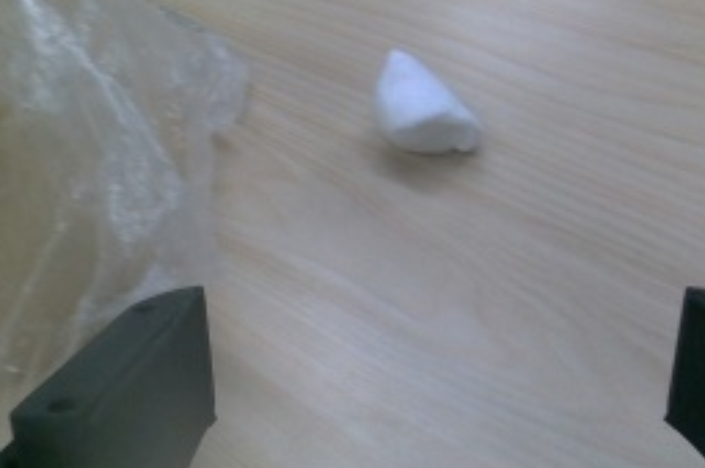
[request] Does the white wad surpass 6 centimeters in width? Write 1 for yes and 0 for no.
[reply] 0
[request] What's your best estimate of how long the white wad is? Answer in cm.
[reply] about 4.2 centimeters
